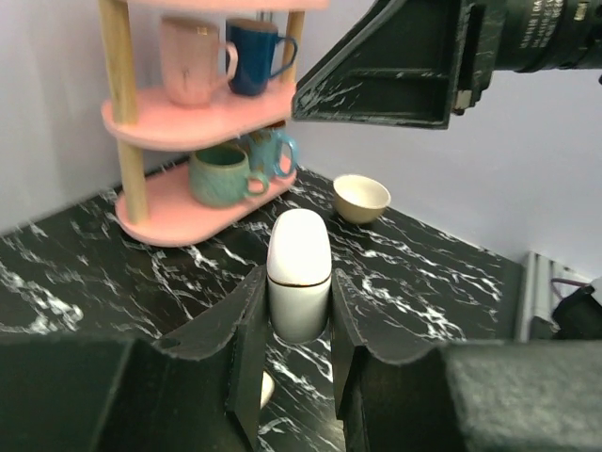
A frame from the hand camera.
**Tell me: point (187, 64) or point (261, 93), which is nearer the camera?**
point (187, 64)

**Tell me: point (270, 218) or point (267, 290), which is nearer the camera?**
point (267, 290)

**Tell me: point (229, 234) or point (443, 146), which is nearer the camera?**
point (229, 234)

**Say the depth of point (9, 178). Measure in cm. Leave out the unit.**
52.4

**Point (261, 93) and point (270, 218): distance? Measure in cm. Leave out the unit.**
22.7

